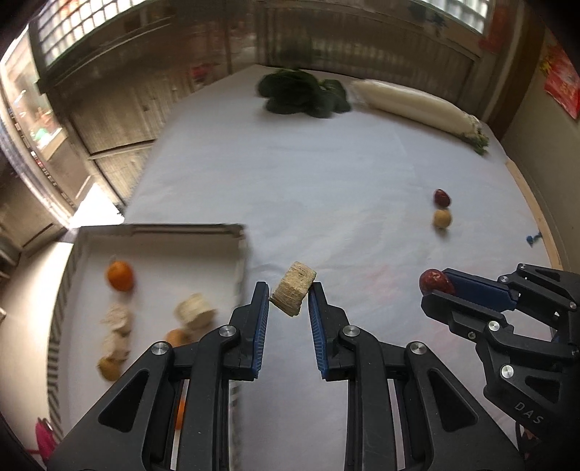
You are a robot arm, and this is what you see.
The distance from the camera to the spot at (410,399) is 0.050 m.
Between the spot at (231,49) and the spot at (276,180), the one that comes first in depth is the spot at (276,180).
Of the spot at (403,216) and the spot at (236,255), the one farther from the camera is the spot at (403,216).
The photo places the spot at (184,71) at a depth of 0.450 m.
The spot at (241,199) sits 0.250 m from the camera.
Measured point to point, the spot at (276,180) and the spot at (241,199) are 0.049 m apart.
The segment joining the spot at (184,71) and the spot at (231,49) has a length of 0.154 m.
